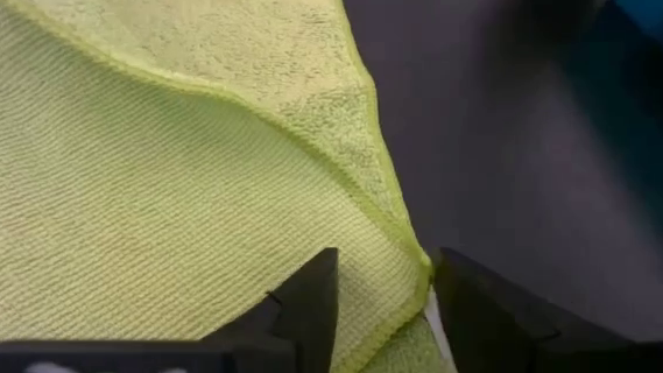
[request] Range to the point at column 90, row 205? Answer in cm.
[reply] approximately 13.6cm
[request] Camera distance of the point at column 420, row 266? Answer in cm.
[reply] approximately 12.6cm
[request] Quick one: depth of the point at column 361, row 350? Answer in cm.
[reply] approximately 11.2cm
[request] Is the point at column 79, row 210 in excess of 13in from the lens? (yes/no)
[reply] no
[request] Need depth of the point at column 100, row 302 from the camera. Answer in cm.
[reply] approximately 11.8cm
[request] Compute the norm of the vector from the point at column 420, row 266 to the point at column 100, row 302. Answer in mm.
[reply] approximately 102mm
